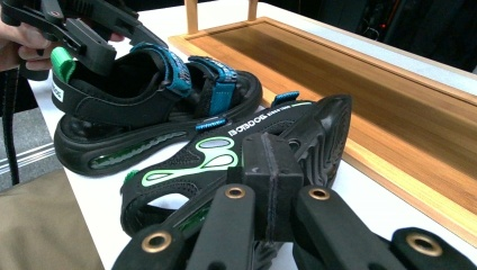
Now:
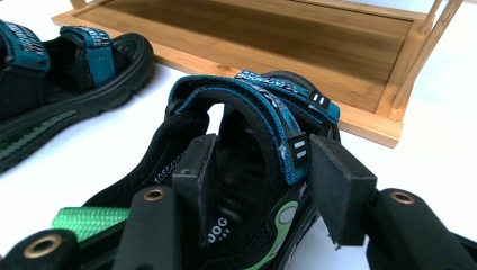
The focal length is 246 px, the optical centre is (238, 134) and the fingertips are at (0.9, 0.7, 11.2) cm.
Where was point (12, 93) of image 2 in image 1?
[150, 109]
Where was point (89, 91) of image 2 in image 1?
[203, 118]
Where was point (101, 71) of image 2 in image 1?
[219, 103]
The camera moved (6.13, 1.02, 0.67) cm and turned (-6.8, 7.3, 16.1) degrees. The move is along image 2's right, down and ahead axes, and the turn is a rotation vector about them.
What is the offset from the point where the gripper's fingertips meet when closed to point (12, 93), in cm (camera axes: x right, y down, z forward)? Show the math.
Same point in image 1: (150, 109)
Lens distortion: small
Without the rotation = (150, 109) rotated by (6.8, -7.3, -16.1) degrees = (104, 109)
Shift in x = 104 - 12 = 92 px
Pixels from centre = 104 - 238 = -134 px
Depth = (focal length * move right - pixels from centre * move ahead) / shift = (246 * 6.13 - (-134) * 0.67) / 92 = (1507.98 - (-89.78)) / 92 = 1597.76 / 92 = 17.4 cm
Right of the camera = (x - centre x) * depth / focal length = (12 - 238) * 17.4 / 246 = -16.0 cm
Down from the camera = (y - centre y) * depth / focal length = (93 - 134) * 17.4 / 246 = -2.9 cm
From the fingertips = (right, down, depth) - fingertips = (-16.0, -2.9, 17.4) - (0.9, 0.7, 11.2) = (-16.9, -3.6, 6.2) cm
If I closed now, would that point be between the fingertips? no
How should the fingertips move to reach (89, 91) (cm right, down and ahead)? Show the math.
Same point in image 1: (203, 118)
Lens distortion: small
Without the rotation = (203, 118) rotated by (6.8, -7.3, -16.1) degrees = (163, 103)
Shift in x = 163 - 89 = 74 px
Pixels from centre = 163 - 238 = -75 px
Depth = (focal length * move right - pixels from centre * move ahead) / shift = (246 * 6.13 - (-75) * 0.67) / 74 = (1507.98 - (-50.25)) / 74 = 1558.23 / 74 = 21.1 cm
Right of the camera: about -12.9 cm
Down from the camera: about -3.8 cm
From the fingertips = (right, down, depth) - fingertips = (-12.9, -3.8, 21.1) - (0.9, 0.7, 11.2) = (-13.8, -4.5, 9.9) cm
If I closed now, would that point be between the fingertips? no
